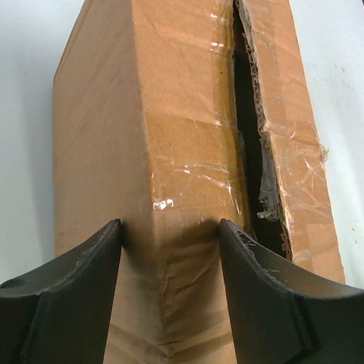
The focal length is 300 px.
Q1. Determine the left-right offset of the taped box seen at (110, 136) from the fingertips. Measure in meters.
A1. left: 0.032

Q2. What is the forward (approach-axis) distance from the jaw tips to the taped box seen at (110, 136) (meters)? Just the number.
A2. 0.043

